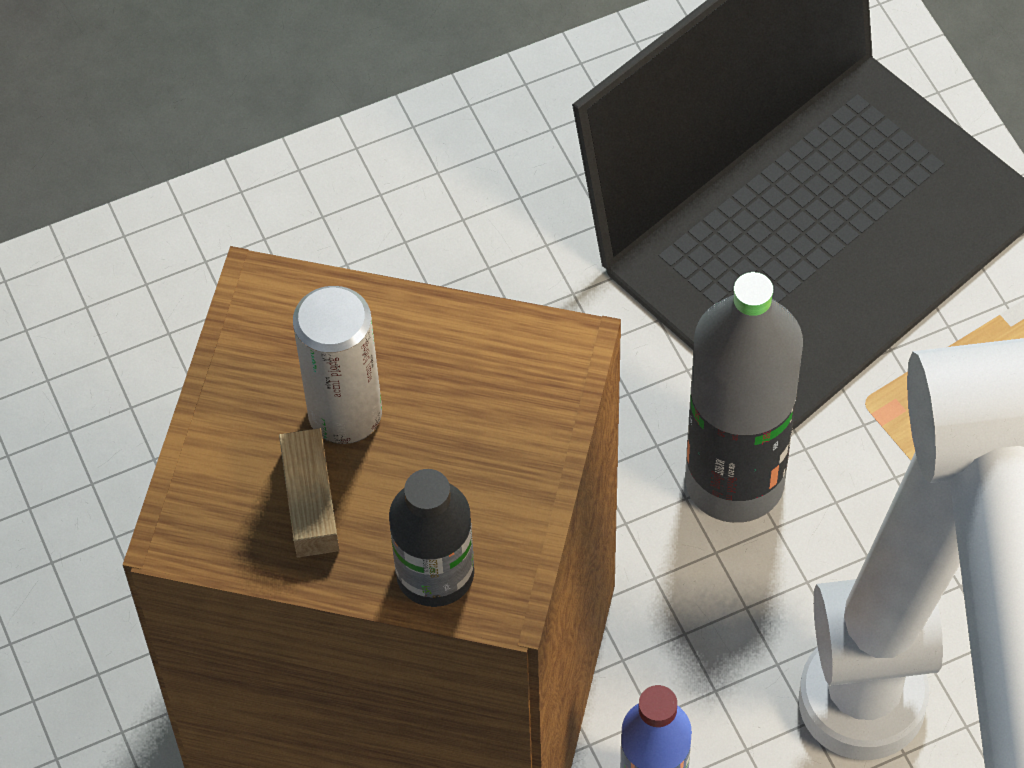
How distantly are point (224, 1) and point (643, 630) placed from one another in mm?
1727

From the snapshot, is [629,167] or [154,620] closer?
[154,620]

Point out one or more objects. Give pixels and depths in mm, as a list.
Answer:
- can [338,363]: 1933 mm

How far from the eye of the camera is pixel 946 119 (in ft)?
8.806

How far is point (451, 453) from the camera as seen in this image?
202.7cm

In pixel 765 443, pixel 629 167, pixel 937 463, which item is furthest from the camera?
pixel 629 167

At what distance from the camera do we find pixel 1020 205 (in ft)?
8.639

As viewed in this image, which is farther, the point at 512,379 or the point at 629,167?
the point at 629,167

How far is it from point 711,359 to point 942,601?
13.05 inches

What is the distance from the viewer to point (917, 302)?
101.66 inches

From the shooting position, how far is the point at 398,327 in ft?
6.829

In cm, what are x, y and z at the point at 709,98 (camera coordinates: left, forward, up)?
(-17.8, 257.1, 25.7)

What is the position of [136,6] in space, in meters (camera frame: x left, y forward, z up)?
(0.515, 3.912, 0.517)

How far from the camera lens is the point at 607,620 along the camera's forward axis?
244.1 centimetres

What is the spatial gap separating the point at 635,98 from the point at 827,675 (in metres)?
0.548

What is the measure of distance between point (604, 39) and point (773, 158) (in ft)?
0.710

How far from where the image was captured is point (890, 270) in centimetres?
260.0

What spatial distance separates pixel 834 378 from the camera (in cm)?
254.4
